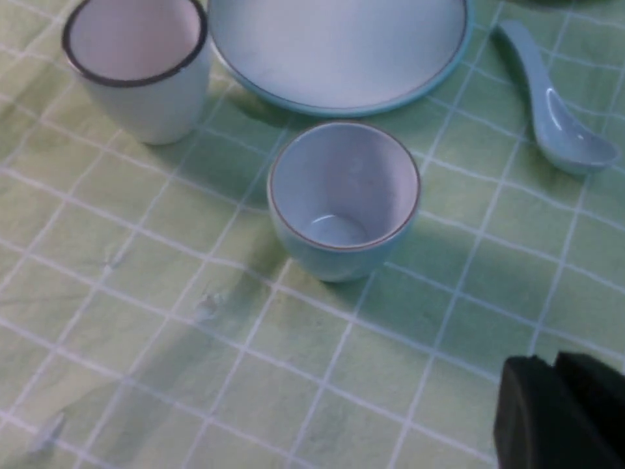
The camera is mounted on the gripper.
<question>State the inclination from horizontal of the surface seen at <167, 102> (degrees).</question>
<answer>80 degrees</answer>
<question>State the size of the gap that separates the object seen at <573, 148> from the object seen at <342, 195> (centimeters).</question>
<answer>11.4 cm</answer>
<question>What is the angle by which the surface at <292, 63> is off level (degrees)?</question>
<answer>7 degrees</answer>
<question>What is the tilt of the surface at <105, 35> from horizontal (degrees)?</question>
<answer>68 degrees</answer>
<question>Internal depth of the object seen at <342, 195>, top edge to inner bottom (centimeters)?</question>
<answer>7.5 cm</answer>
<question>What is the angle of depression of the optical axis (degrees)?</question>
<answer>64 degrees</answer>
